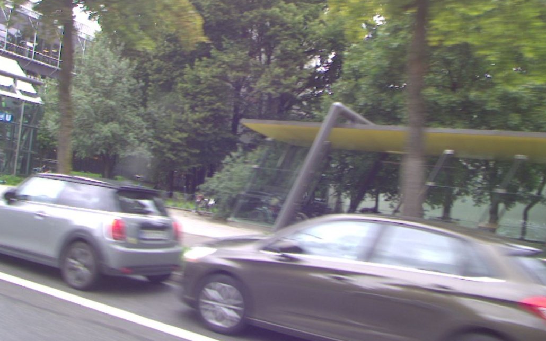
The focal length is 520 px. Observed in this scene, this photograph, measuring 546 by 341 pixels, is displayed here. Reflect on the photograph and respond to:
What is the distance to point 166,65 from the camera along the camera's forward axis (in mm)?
30149

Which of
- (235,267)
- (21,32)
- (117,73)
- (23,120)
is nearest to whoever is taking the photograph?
(235,267)

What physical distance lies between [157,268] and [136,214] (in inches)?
30.6

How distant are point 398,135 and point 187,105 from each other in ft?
51.7

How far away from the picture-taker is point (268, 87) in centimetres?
2734

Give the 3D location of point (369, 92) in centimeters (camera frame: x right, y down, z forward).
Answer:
(382, -298, 2110)

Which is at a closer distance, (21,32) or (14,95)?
(21,32)

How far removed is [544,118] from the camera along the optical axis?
1890 cm

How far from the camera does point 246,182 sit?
18320 millimetres

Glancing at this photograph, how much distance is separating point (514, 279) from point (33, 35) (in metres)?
13.1

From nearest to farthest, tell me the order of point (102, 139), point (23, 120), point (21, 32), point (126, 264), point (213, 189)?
1. point (126, 264)
2. point (21, 32)
3. point (213, 189)
4. point (102, 139)
5. point (23, 120)

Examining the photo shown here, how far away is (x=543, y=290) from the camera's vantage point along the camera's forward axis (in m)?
4.32

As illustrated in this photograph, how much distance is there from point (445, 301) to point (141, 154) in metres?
25.3

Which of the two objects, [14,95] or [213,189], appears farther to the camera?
[14,95]

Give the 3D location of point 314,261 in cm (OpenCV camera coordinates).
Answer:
(40, 86, 512)

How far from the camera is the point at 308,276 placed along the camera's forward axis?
508cm

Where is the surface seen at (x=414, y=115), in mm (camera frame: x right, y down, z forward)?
(2059, -766, 7765)

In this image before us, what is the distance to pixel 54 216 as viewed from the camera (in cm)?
695

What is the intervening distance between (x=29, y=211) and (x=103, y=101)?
22.5m

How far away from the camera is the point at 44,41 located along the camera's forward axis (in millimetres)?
13530

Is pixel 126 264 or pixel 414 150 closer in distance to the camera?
pixel 126 264

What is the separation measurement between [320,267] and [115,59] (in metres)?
25.7

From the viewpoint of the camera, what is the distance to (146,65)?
30272 millimetres
